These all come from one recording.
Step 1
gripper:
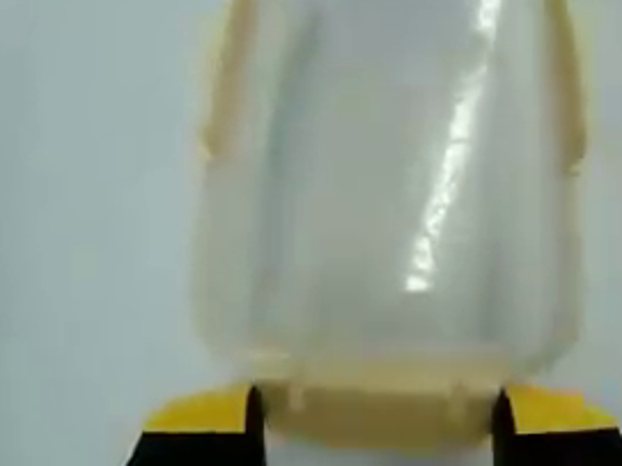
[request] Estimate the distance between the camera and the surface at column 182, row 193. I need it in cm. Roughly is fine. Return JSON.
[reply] {"result_cm": 24}
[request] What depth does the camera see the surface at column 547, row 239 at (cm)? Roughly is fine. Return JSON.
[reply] {"result_cm": 19}
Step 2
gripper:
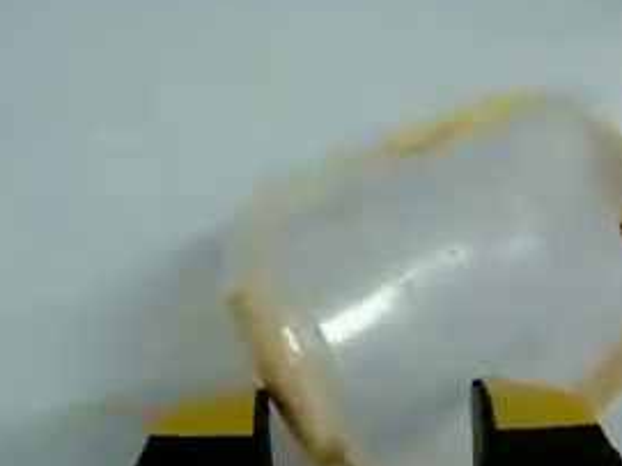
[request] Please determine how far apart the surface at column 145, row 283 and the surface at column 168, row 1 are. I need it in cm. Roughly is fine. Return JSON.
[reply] {"result_cm": 13}
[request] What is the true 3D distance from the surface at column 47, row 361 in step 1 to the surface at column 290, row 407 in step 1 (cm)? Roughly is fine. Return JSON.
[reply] {"result_cm": 17}
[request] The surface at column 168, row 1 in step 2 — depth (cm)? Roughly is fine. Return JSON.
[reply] {"result_cm": 21}
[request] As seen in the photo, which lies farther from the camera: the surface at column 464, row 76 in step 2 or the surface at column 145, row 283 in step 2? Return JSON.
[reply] {"result": "surface at column 464, row 76 in step 2"}
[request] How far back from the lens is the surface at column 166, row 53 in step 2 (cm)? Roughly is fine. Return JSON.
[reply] {"result_cm": 20}
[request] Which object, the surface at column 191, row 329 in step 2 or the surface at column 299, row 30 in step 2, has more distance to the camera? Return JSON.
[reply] {"result": "surface at column 299, row 30 in step 2"}
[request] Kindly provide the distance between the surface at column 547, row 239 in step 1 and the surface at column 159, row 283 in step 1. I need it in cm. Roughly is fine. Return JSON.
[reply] {"result_cm": 18}
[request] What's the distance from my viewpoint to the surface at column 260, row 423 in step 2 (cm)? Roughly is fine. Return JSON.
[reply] {"result_cm": 9}
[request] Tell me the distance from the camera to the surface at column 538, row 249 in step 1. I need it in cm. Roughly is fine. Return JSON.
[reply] {"result_cm": 19}
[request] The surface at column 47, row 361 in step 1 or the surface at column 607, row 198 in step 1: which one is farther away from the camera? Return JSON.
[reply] {"result": "surface at column 47, row 361 in step 1"}
